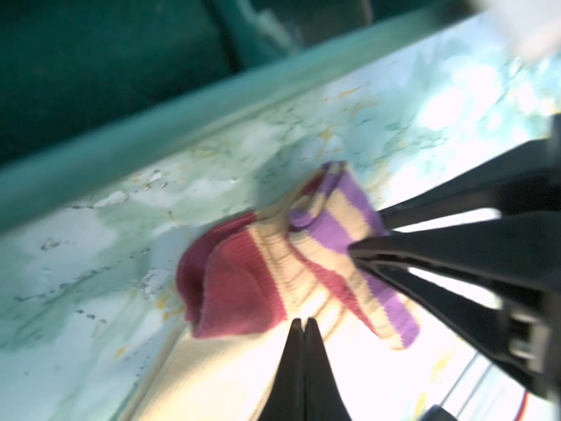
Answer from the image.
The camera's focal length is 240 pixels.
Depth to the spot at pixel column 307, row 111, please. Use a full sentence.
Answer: The distance from the camera to the spot at pixel column 307, row 111 is 12.6 cm.
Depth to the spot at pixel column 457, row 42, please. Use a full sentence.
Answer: The distance from the camera to the spot at pixel column 457, row 42 is 16.6 cm.
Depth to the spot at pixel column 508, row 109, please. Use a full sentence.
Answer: The distance from the camera to the spot at pixel column 508, row 109 is 20.1 cm.
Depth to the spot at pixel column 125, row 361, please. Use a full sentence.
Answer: The distance from the camera to the spot at pixel column 125, row 361 is 10.8 cm.
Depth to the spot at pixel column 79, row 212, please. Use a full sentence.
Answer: The distance from the camera to the spot at pixel column 79, row 212 is 9.7 cm.
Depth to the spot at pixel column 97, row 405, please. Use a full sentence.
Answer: The distance from the camera to the spot at pixel column 97, row 405 is 10.7 cm.
